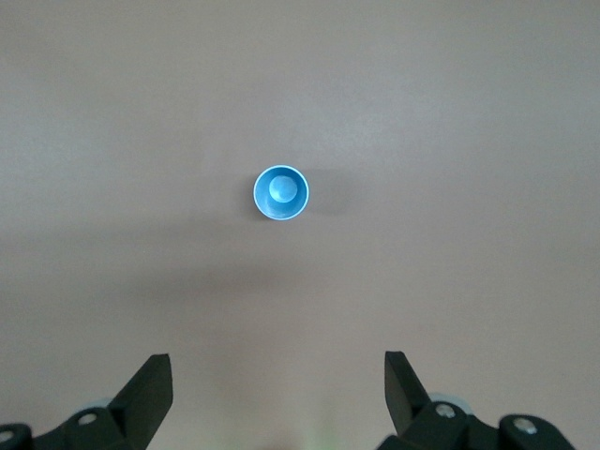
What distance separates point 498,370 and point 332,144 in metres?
0.520

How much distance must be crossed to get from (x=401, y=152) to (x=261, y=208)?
252mm

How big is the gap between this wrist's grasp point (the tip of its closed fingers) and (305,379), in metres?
0.560

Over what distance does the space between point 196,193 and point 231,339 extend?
0.272m

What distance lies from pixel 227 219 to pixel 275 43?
0.974ft

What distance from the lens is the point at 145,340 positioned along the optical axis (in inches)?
26.05

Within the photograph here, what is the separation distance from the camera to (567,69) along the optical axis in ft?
1.910

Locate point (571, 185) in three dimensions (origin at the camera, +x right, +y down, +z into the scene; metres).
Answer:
(0.460, -0.071, 0.614)

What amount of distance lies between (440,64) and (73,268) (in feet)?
2.342

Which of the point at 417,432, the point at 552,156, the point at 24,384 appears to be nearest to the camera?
the point at 417,432

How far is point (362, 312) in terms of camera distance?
65.3 cm

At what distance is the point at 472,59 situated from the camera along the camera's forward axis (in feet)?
1.900

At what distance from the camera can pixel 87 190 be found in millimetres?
614

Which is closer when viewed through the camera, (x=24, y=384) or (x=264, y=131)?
(x=264, y=131)

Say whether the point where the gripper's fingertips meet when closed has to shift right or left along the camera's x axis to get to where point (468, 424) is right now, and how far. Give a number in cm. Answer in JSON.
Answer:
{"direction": "right", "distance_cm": 5.7}

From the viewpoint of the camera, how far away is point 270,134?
1.967 feet

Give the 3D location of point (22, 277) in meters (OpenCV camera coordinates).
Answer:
(-0.498, 0.090, 0.640)

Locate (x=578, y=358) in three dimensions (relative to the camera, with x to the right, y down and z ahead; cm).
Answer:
(51.5, 24.6, 67.0)

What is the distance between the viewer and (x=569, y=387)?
26.77 inches

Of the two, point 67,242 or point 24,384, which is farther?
point 24,384

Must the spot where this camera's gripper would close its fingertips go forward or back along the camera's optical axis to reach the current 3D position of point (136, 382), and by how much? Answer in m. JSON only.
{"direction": "back", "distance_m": 0.039}

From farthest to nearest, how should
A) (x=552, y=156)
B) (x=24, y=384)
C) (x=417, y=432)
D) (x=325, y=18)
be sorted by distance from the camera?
1. (x=24, y=384)
2. (x=552, y=156)
3. (x=325, y=18)
4. (x=417, y=432)

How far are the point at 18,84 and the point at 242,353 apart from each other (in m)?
0.589

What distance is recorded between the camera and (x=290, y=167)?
559mm

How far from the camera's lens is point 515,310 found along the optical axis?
0.653 m

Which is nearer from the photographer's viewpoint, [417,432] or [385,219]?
[417,432]

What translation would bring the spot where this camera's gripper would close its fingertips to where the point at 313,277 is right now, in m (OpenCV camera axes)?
(0.031, 0.031, 0.479)
